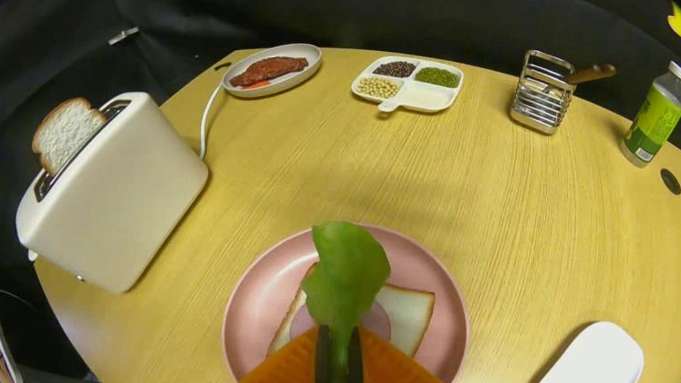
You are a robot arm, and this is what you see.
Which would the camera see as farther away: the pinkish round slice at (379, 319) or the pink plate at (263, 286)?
The pink plate, I'd say.
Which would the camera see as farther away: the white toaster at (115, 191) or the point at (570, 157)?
The point at (570, 157), I'd say.
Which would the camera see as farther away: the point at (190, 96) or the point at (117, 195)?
The point at (190, 96), I'd say.
